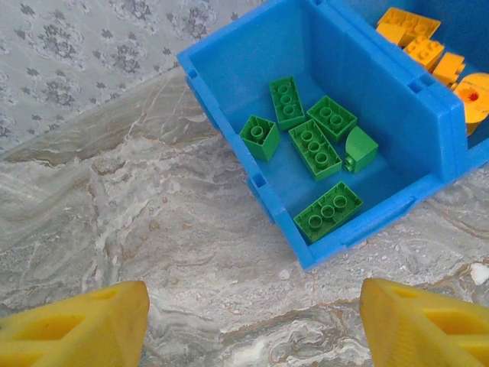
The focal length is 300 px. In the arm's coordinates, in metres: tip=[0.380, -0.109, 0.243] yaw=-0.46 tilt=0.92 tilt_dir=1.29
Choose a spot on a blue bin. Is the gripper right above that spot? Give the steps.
Blue bin: pixel (323, 42)
Spot straight below the gripper: (304, 318)
Offset right in the image ≈ 0.047 m
Offset up in the image ≈ 0.266 m
Image right, in the arm's axes = (cos(yaw), sin(yaw)) = (cos(-0.46), sin(-0.46)) = (0.896, -0.444)
Image up, in the arm's axes = (-sin(yaw), cos(yaw)) = (0.444, 0.896)
Move = offset right × image right + offset up × image up = 0.047 × (0.896, -0.444) + 0.266 × (0.444, 0.896) = (0.160, 0.217) m
Target = tip + move = (0.380, -0.109) + (0.160, 0.217) = (0.540, 0.108) m
Length of the move = √(0.160² + 0.217²) = 0.270 m
Lined up (within 0.02 m)? 0.270 ≥ 0.02, so no
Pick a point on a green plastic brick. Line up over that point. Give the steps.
Green plastic brick: pixel (322, 160)
Spot straight below the gripper: (304, 318)
Offset right in the image ≈ 0.033 m
Offset up in the image ≈ 0.161 m
Image right, in the arm's axes = (cos(yaw), sin(yaw)) = (cos(-0.46), sin(-0.46)) = (0.896, -0.444)
Image up, in the arm's axes = (-sin(yaw), cos(yaw)) = (0.444, 0.896)
Move = offset right × image right + offset up × image up = 0.033 × (0.896, -0.444) + 0.161 × (0.444, 0.896) = (0.101, 0.130) m
Target = tip + move = (0.380, -0.109) + (0.101, 0.130) = (0.481, 0.021) m
Length of the move = √(0.101² + 0.130²) = 0.165 m
Already lined up (within 0.02 m)? 0.165 ≥ 0.02, so no
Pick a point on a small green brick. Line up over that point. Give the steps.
Small green brick: pixel (289, 111)
Spot straight below the gripper: (304, 318)
Offset right in the image ≈ 0.000 m
Offset up in the image ≈ 0.229 m
Image right, in the arm's axes = (cos(yaw), sin(yaw)) = (cos(-0.46), sin(-0.46)) = (0.896, -0.444)
Image up, in the arm's axes = (-sin(yaw), cos(yaw)) = (0.444, 0.896)
Move = offset right × image right + offset up × image up = 0.000 × (0.896, -0.444) + 0.229 × (0.444, 0.896) = (0.102, 0.205) m
Target = tip + move = (0.380, -0.109) + (0.102, 0.205) = (0.482, 0.096) m
Length of the move = √(0.102² + 0.205²) = 0.229 m
Already lined up (within 0.02 m)? 0.229 ≥ 0.02, so no
